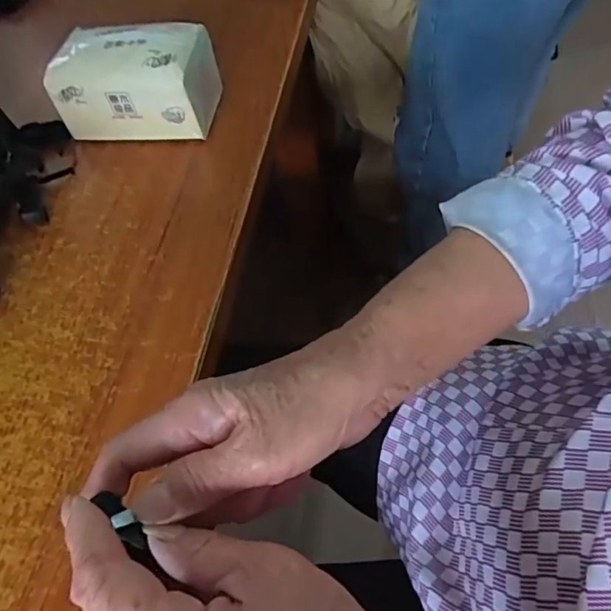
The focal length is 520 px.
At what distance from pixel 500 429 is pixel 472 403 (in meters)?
0.06

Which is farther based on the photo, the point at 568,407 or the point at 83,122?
the point at 83,122

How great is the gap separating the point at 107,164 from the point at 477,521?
1.414ft

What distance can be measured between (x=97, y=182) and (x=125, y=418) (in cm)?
24.1

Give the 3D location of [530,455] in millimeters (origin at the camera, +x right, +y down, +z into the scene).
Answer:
(130, 87, 300)

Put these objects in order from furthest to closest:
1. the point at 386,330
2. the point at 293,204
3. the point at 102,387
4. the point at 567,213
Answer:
the point at 293,204
the point at 102,387
the point at 567,213
the point at 386,330

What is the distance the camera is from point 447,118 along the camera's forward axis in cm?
72.0

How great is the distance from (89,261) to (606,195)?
1.205 ft

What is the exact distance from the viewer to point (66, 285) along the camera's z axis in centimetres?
41.1

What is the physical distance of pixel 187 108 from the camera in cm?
45.6

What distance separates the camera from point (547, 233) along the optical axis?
0.877 ft

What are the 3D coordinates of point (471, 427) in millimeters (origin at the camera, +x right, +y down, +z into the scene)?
(125, 92, 389)

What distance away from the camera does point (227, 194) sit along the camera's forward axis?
45.2cm

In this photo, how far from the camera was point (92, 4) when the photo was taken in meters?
0.68

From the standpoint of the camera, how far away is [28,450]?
0.34 meters

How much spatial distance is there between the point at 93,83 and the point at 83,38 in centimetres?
4.7

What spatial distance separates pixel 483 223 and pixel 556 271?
46 mm

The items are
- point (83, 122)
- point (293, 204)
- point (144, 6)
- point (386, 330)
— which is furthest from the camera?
point (293, 204)

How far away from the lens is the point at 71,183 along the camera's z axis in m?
0.48

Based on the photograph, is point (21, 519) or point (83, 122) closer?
point (21, 519)

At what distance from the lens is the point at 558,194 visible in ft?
0.89

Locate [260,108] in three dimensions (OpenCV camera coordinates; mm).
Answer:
(-43, -189, 499)

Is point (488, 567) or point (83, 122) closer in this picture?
point (488, 567)
